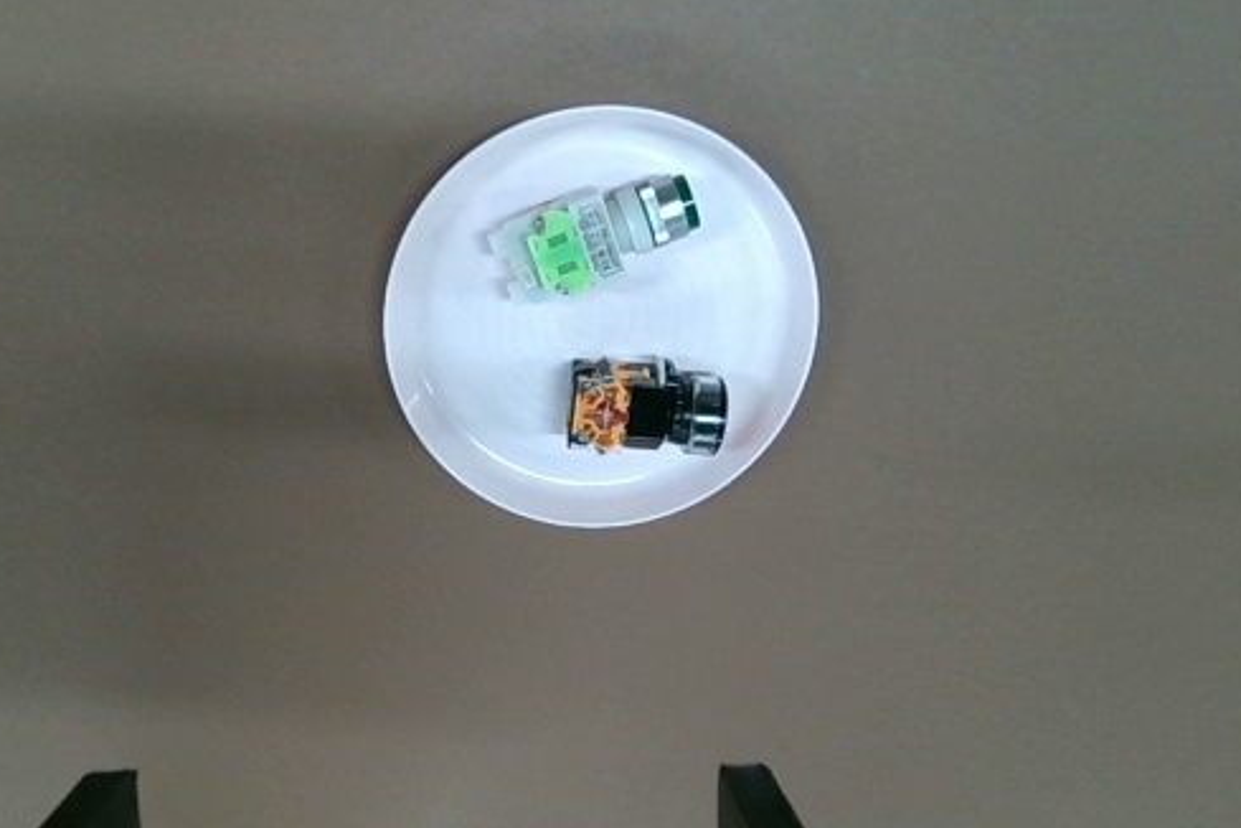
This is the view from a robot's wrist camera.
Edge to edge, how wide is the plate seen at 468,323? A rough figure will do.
I'd put it at 18cm.
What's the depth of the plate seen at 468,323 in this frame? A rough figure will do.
Depth: 43cm.
